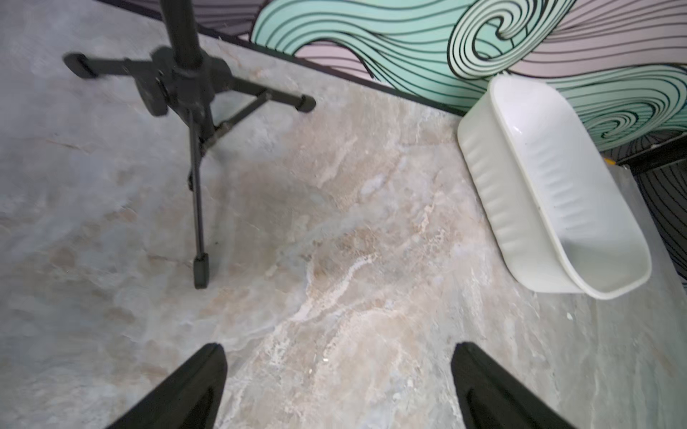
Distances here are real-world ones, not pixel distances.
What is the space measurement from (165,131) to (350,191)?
0.170 meters

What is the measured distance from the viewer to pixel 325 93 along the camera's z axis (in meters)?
0.280

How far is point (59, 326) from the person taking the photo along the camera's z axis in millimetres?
148

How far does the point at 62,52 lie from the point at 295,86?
194 millimetres

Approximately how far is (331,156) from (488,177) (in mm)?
194

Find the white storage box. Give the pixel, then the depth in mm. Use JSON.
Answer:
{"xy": [550, 192], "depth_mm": 360}

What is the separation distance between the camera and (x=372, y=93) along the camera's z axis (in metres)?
0.304

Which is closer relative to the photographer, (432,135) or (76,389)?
(76,389)

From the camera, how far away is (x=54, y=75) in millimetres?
193

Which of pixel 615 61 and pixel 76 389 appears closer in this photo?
pixel 76 389

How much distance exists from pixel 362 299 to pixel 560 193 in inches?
13.82

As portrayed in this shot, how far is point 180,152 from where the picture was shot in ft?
0.673

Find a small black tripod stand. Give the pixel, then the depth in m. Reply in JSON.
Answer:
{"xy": [193, 93], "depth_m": 0.147}

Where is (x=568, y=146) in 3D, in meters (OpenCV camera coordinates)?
(0.333, -0.098, 0.348)

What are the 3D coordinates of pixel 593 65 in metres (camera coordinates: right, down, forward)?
(0.360, -0.202, 0.339)

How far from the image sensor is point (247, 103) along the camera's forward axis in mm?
242

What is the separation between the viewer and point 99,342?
0.150 metres

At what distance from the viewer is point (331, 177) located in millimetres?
244

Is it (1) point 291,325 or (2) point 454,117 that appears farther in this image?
(2) point 454,117
